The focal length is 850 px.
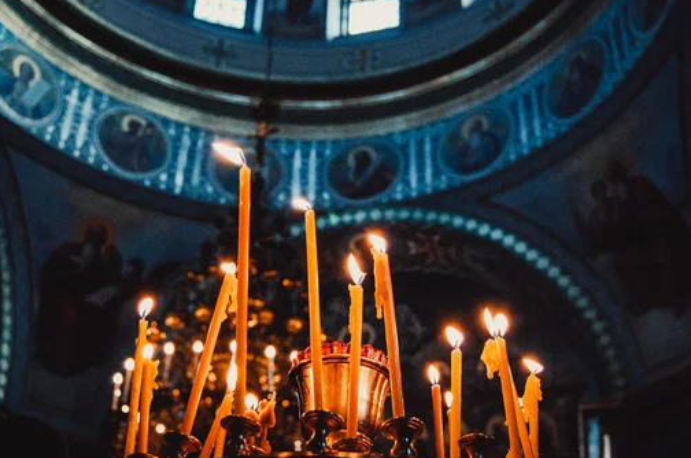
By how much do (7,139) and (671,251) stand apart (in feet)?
22.7

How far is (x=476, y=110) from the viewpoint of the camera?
33.5 ft

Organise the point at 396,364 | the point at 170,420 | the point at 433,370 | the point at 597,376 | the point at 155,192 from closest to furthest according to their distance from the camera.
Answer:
the point at 396,364
the point at 433,370
the point at 170,420
the point at 597,376
the point at 155,192

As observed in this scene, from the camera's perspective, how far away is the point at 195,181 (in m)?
10.5

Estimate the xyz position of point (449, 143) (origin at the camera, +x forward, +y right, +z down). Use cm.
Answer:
(1027, 124, -103)

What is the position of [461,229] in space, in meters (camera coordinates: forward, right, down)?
(9.59, 1.30, 0.01)

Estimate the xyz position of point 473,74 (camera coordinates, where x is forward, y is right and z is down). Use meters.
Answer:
(10.17, 1.52, -1.83)

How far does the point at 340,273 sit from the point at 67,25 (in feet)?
14.1

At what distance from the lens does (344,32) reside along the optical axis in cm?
1172

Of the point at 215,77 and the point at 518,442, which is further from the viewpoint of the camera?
the point at 215,77

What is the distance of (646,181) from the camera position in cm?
829

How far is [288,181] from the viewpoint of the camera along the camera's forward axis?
10685mm

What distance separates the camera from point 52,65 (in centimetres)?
988

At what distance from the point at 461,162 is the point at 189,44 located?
3.85 metres

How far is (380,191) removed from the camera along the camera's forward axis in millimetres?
10377

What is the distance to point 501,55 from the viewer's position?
9.94m

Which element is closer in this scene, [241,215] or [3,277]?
[241,215]

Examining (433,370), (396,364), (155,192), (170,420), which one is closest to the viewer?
(396,364)

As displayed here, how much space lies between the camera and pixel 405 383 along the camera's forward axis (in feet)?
32.3

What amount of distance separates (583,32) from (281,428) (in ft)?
18.2

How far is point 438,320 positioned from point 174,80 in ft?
14.4

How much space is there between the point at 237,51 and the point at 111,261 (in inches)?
129

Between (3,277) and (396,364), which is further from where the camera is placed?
(3,277)
